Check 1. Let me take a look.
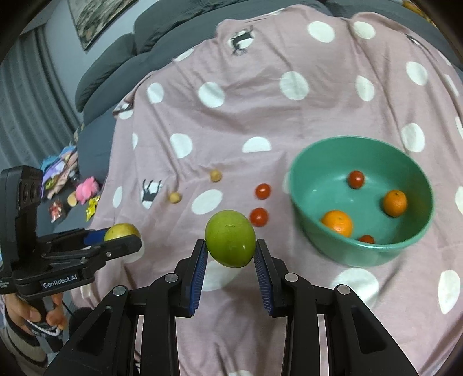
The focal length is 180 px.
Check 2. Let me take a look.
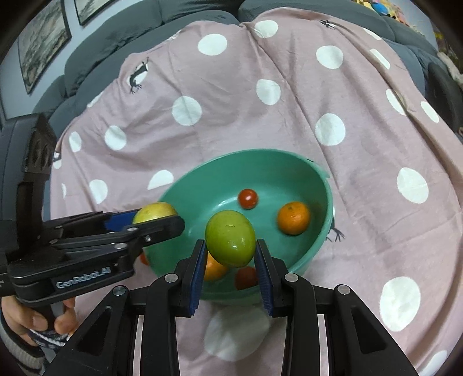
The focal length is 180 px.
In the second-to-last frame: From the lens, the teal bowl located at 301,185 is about 24.0 centimeters away.
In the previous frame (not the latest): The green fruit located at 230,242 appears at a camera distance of 10.5 centimeters.
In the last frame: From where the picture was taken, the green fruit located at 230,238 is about 10.3 centimeters away.
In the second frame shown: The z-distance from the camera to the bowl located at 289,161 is 21.7 centimeters.
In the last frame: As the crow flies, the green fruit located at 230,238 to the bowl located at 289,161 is 15.3 centimeters.
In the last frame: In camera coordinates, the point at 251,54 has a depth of 32.3 centimeters.
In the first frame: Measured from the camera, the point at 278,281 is 7.5 centimeters away.
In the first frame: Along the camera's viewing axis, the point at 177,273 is 8.3 centimeters out.
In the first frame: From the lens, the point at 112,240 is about 13.6 centimeters away.
